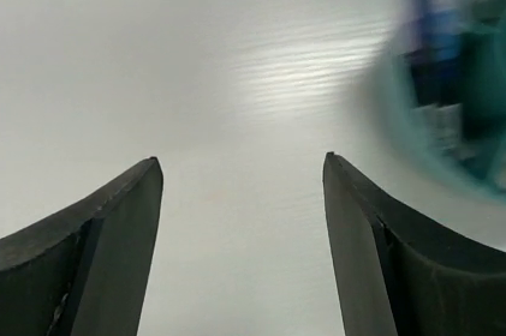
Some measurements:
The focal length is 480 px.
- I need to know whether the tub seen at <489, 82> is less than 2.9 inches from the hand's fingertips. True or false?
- False.
